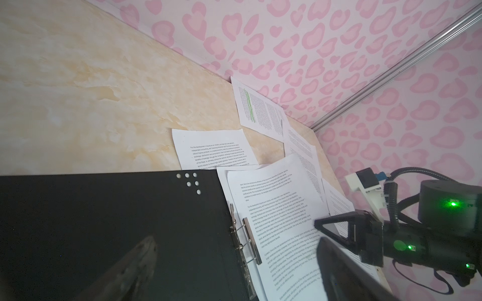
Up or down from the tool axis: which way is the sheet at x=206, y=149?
down
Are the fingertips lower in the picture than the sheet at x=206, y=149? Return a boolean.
true
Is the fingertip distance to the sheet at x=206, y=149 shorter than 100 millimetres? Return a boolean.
false
